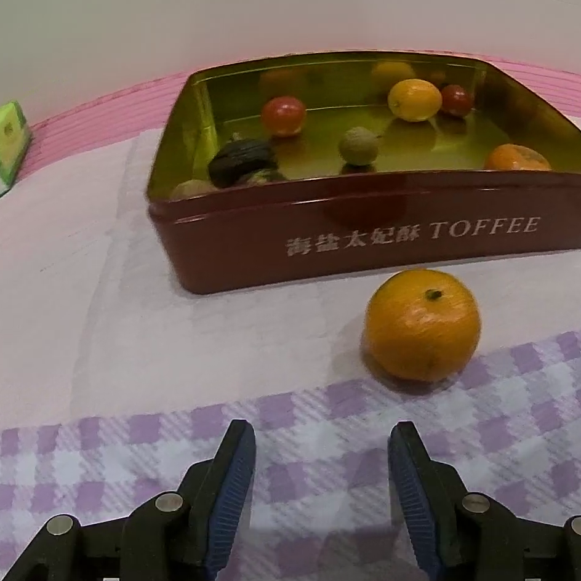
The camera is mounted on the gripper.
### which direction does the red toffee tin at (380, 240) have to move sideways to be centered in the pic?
left

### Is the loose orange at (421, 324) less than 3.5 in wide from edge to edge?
Yes.

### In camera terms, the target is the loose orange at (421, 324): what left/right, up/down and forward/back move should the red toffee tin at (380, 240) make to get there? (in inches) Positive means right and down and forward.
+0.3, +1.4, -1.5

